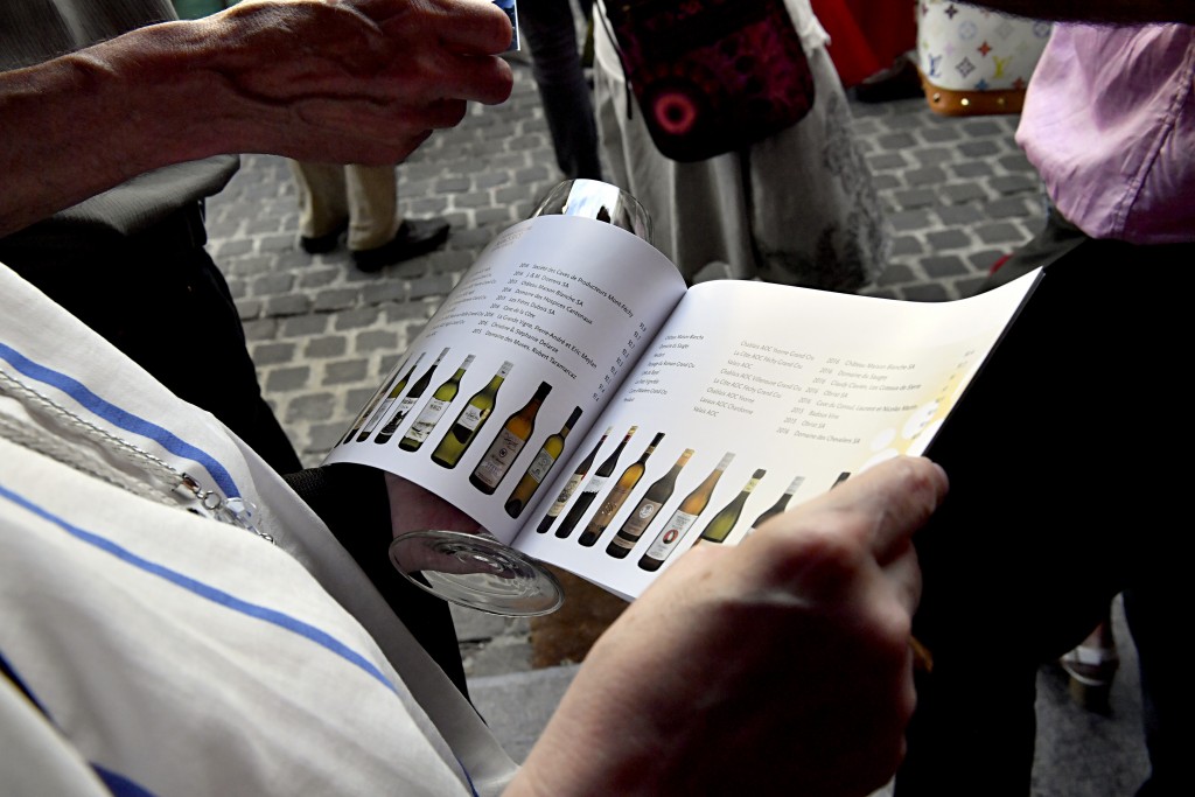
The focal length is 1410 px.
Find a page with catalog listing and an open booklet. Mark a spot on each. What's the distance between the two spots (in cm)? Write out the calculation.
Page with catalog listing: at (757, 418), depth ≈ 73.1 cm
Open booklet: at (655, 397), depth ≈ 76.7 cm
Difference across the image ≈ 5.3 cm
Depth difference = 76.7 − 73.1 = 3.6 cm
Distance = √(difference across the image² + depth difference²) = √(5.3² + 3.6²) = 6.4 cm
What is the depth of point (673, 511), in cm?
71.2
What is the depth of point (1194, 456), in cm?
91.6
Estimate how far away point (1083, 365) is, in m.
0.94
